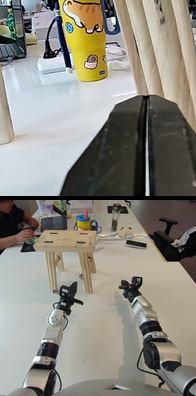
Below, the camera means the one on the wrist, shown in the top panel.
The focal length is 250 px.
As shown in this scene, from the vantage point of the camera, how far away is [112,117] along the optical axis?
80mm

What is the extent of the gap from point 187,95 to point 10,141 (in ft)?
0.82

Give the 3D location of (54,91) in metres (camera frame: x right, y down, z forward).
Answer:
(-0.083, -0.013, 0.502)

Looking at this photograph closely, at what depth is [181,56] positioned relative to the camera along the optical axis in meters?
0.15

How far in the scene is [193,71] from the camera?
0.15 meters

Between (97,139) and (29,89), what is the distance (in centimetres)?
48.6

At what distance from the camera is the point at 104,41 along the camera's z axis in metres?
0.53

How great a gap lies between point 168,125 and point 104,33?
1.561 feet

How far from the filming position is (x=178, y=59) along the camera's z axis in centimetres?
15.1

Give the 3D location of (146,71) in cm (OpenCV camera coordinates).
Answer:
(3.2, -1.7, 16.1)

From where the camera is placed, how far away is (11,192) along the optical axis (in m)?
0.25

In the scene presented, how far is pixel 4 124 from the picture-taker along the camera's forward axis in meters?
0.32

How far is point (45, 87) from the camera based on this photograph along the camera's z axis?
1.774ft

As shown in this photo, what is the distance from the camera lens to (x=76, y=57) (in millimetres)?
527

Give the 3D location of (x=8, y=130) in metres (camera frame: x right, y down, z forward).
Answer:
(-0.105, 0.039, 0.326)
